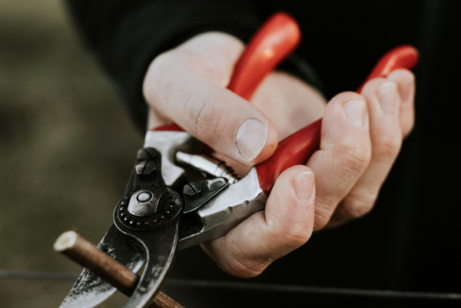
the red plastic grip seen at (311, 132) camera depth: 0.23 metres.
nearer the camera, the point at (286, 241) or the point at (374, 86): The point at (286, 241).
the point at (158, 221)/the point at (250, 61) closer to camera: The point at (158, 221).
